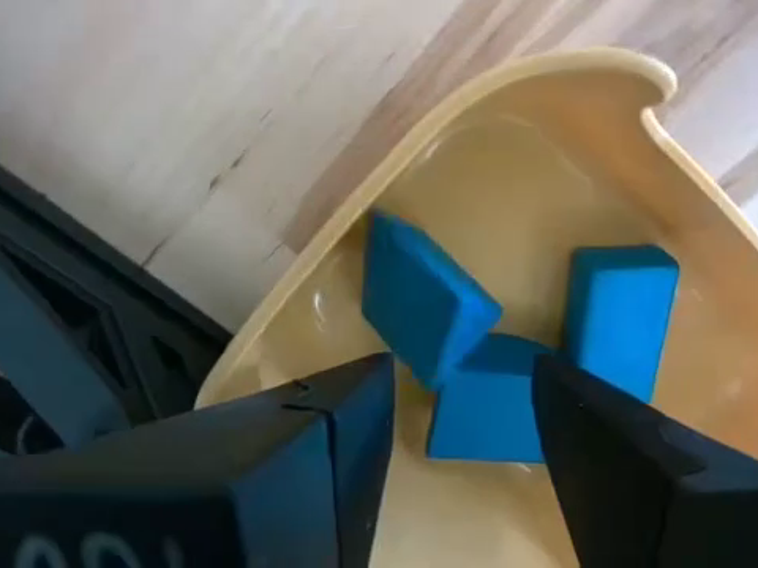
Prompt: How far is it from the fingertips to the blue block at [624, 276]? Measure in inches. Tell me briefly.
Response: Approximately 1.9 in.

